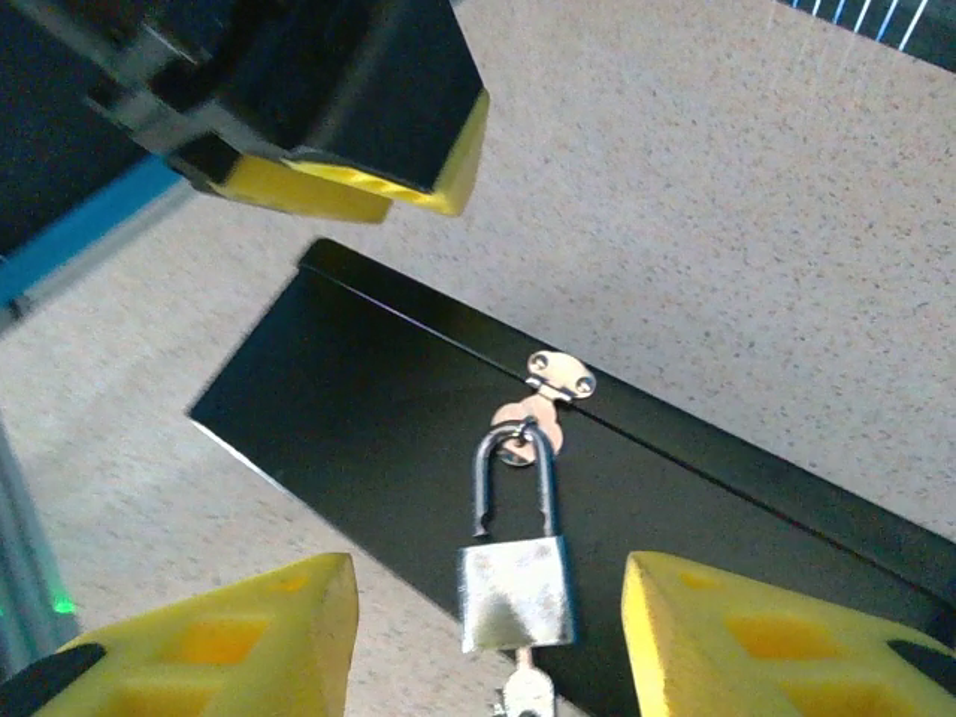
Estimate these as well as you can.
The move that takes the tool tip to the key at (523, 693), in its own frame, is 9 millimeters right, 68 millimeters down and 27 millimeters forward.
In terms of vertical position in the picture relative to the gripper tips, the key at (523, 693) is further down.
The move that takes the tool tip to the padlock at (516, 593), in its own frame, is 8 millimeters right, 49 millimeters down and 42 millimeters forward.
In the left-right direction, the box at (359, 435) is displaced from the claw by 41 millimeters left.
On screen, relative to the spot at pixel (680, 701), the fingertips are higher.
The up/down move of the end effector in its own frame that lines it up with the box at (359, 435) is 33 millimeters down.
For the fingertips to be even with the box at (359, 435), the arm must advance 92 millimeters.
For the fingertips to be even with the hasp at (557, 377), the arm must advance 96 millimeters.
